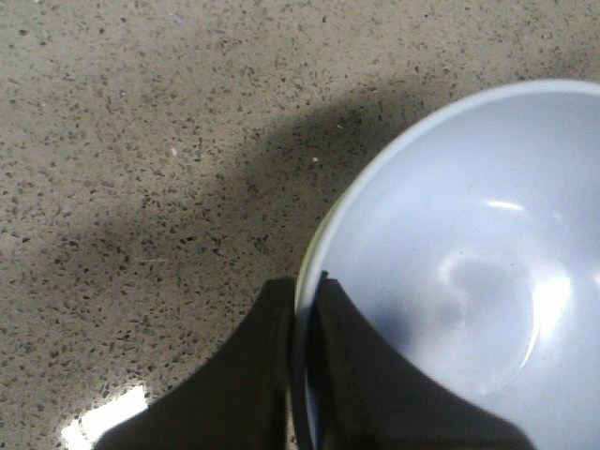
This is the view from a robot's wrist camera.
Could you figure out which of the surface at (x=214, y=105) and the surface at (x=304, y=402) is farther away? The surface at (x=214, y=105)
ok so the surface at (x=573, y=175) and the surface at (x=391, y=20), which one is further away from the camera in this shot The surface at (x=391, y=20)
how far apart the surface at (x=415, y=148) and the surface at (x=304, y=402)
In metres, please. Around 0.074 m
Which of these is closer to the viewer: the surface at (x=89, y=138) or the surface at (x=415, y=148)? The surface at (x=415, y=148)
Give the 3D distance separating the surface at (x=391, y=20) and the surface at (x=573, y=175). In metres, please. Around 0.125 m
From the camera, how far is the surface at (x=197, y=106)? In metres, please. Around 0.208 m
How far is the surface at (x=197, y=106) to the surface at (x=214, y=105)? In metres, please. Around 0.008 m
